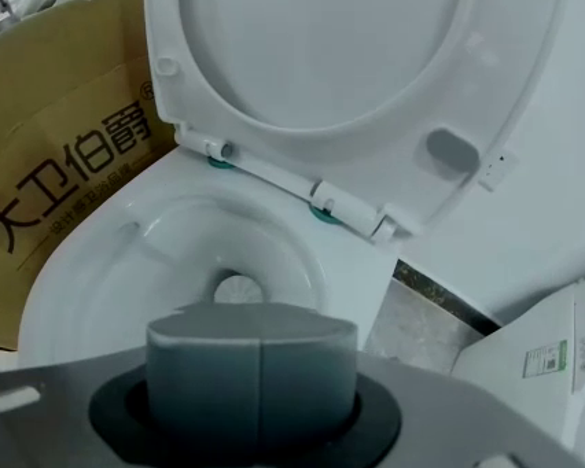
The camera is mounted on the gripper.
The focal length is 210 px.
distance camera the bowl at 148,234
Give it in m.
0.272 m.
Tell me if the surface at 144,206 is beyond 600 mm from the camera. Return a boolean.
False
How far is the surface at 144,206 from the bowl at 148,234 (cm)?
4.9 cm.
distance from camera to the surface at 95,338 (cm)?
19.0 cm.
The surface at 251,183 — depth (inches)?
10.3 in.
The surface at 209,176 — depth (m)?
0.267 m.
